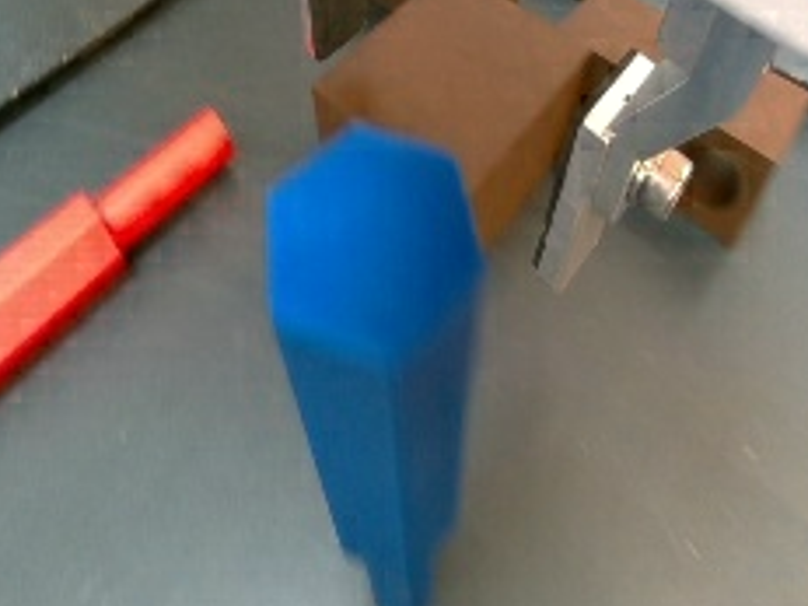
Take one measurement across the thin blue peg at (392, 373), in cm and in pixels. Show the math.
Physical size: about 1.9 cm
Endpoints: (288, 373), (466, 373)
Size in pixels = 466 - 288 = 178 px
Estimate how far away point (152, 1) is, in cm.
24.6
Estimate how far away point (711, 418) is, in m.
0.150
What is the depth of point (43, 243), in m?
0.159
